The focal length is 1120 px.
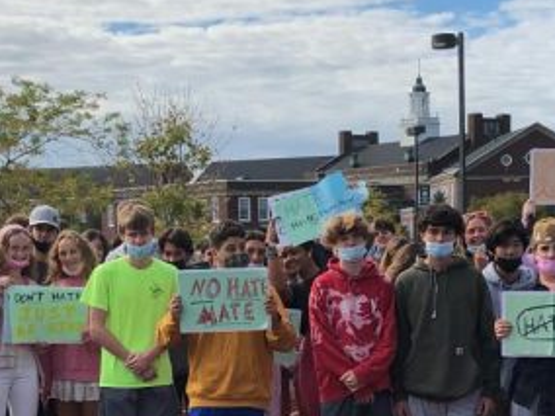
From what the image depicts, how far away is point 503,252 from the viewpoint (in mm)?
6712

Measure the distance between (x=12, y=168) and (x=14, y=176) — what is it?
0.73ft

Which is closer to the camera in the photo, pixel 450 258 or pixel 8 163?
pixel 450 258

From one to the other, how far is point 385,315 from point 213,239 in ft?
5.87

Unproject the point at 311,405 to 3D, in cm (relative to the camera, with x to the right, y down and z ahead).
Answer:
(25, 145, 825)

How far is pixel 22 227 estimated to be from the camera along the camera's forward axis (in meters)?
7.97

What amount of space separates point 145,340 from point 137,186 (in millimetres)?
29375

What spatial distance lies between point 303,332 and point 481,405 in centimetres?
217

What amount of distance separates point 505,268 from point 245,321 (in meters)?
1.59

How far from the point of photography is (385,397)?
670cm

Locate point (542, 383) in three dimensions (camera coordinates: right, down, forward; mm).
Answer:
(1522, 1010, 6414)

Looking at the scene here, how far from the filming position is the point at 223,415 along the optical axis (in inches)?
263

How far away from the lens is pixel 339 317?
6.59m

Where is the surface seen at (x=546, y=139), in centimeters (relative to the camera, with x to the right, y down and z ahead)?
(1835, -466, 7585)

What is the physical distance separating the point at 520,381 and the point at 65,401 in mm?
3207

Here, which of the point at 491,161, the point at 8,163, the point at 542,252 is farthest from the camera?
the point at 491,161

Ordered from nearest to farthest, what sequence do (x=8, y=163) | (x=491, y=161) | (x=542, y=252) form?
(x=542, y=252) → (x=8, y=163) → (x=491, y=161)

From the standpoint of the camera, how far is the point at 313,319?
6.67 meters

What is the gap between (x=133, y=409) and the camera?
702cm

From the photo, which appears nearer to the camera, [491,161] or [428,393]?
[428,393]

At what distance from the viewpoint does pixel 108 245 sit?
11.1 metres

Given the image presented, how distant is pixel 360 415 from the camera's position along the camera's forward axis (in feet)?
21.7
